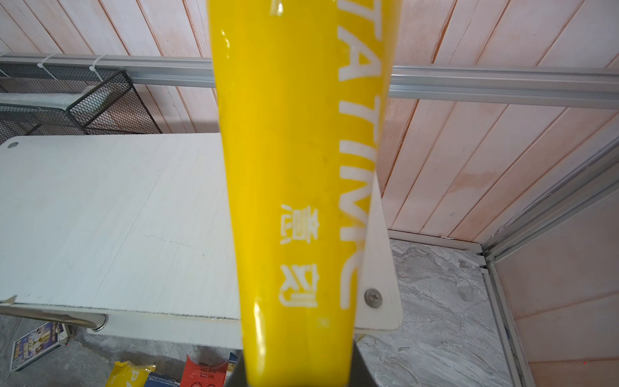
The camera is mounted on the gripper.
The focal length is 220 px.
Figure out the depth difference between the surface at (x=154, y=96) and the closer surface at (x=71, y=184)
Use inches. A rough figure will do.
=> 7 in
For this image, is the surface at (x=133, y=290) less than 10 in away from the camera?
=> Yep
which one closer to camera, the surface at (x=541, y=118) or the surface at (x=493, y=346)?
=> The surface at (x=541, y=118)
